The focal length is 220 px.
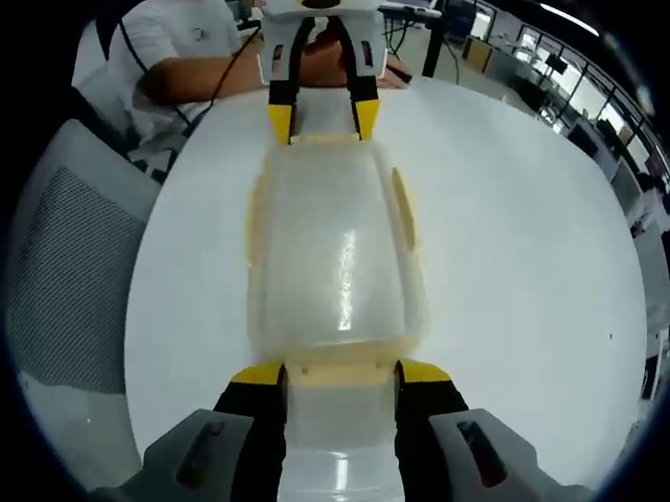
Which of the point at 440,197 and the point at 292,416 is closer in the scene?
the point at 292,416

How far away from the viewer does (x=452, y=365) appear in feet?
0.403

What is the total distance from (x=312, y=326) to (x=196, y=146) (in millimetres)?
248

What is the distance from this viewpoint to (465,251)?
15.5 cm

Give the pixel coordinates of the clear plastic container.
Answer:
(335,251)

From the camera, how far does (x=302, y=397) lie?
116 mm

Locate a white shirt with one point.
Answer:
[168, 52]

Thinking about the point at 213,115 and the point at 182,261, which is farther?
the point at 213,115

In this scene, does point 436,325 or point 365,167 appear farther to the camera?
point 365,167

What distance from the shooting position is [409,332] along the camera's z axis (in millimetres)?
132

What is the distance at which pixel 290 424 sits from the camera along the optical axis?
109mm

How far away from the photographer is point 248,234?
6.11 inches

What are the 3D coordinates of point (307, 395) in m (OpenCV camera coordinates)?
(-0.019, 0.085, 0.116)

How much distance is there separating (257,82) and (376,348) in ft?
1.253

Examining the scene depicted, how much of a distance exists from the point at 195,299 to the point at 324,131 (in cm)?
19.9

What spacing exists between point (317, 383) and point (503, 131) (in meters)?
0.413

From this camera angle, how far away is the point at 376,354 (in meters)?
0.120

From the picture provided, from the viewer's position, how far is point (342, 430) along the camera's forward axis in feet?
0.354

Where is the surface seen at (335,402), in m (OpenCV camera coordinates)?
(-0.002, 0.088, 0.115)

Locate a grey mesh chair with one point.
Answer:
(73, 273)
